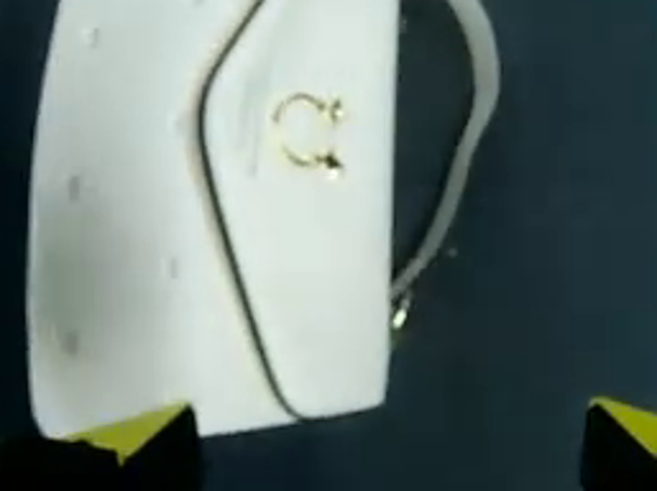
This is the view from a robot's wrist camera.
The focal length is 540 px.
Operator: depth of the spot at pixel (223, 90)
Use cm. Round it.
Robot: The camera is 16 centimeters from the spot at pixel (223, 90).
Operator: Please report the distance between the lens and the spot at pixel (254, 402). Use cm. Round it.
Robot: About 17 centimeters.
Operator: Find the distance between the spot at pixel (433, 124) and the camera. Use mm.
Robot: That's 280 millimeters.
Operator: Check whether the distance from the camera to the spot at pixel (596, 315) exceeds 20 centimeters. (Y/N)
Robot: Y
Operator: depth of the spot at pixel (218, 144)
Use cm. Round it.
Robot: Its depth is about 16 centimeters.
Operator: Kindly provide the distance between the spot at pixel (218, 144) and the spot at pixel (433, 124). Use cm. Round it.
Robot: Roughly 15 centimeters.
